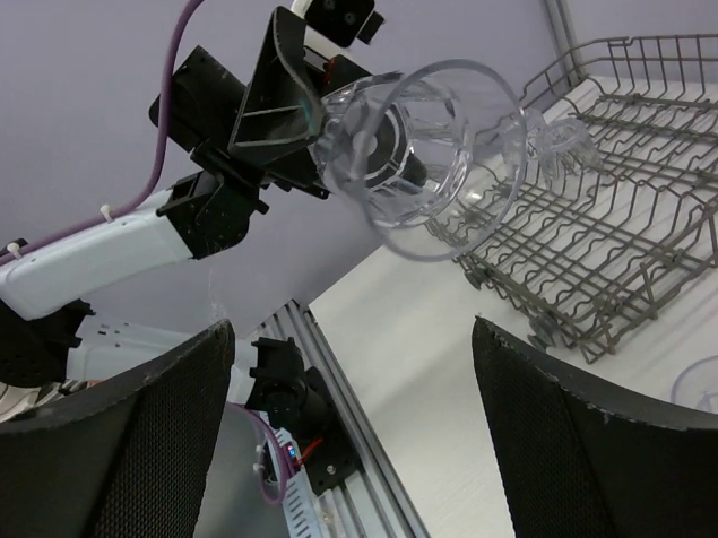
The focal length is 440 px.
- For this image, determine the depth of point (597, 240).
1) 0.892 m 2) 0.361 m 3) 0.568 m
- 3)
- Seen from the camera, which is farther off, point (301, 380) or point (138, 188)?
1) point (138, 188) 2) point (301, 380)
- 1)
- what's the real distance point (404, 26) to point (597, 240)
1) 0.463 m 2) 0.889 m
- 1)
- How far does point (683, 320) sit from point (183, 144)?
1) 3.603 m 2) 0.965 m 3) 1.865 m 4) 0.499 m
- 4)
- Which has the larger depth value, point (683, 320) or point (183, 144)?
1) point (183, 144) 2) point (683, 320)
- 2)
